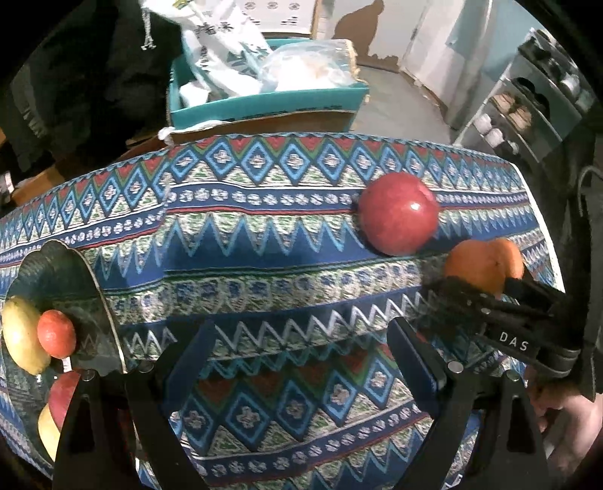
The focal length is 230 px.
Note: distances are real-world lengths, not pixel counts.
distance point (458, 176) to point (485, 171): 3.5 inches.
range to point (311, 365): 6.0 inches.
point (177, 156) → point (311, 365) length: 8.4 inches.
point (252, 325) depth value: 5.8 inches.
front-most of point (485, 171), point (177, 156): Point (177, 156).
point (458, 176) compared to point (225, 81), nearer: Point (458, 176).
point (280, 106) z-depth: 12.5 inches.
